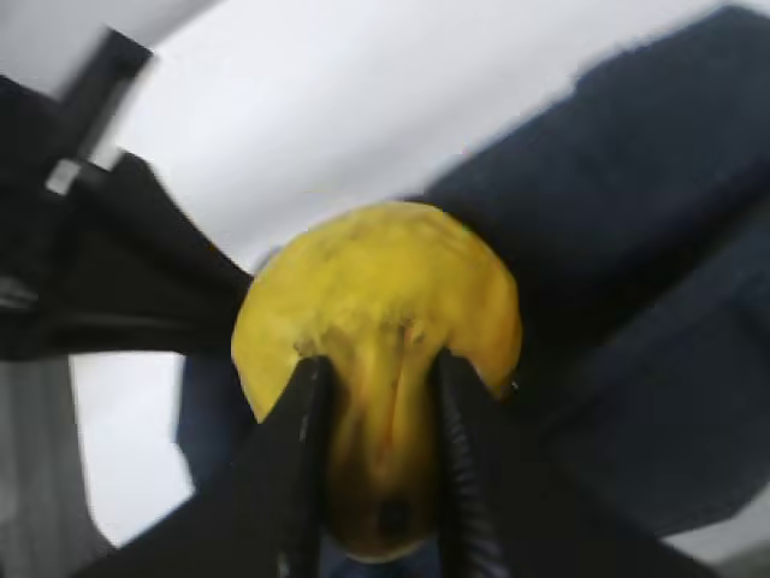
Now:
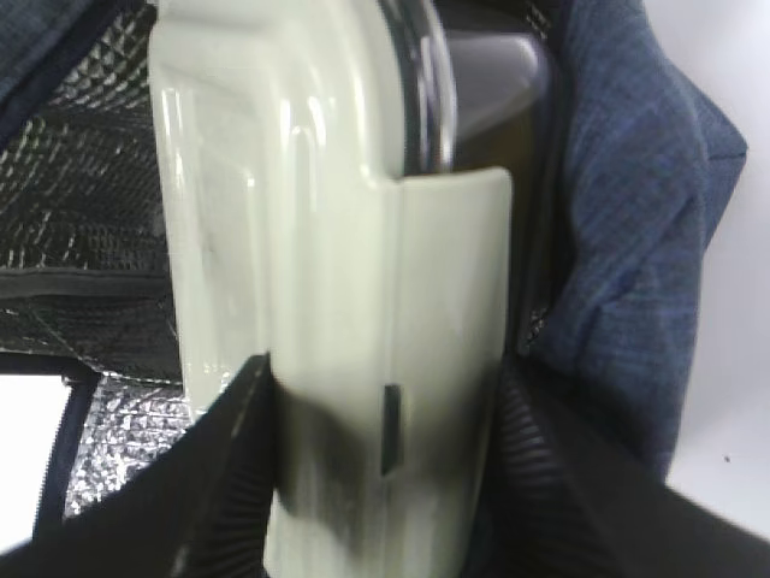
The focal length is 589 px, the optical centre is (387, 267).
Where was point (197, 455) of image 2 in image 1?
on the gripper
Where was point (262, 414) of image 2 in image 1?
on the gripper
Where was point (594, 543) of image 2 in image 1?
on the gripper
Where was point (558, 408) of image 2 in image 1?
on the gripper
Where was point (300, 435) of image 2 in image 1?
moved
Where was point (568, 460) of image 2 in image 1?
on the gripper
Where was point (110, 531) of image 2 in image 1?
on the gripper
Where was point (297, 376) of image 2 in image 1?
moved
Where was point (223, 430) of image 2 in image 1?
on the gripper
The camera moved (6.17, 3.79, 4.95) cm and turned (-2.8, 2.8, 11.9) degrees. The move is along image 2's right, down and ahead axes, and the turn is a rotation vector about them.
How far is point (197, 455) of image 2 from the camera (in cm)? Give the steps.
In image 1: it moves with the camera, so can't triangulate
Estimated depth: about 8.0 cm
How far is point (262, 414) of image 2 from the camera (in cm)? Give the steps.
In image 1: it moves with the camera, so can't triangulate
Estimated depth: about 9.5 cm
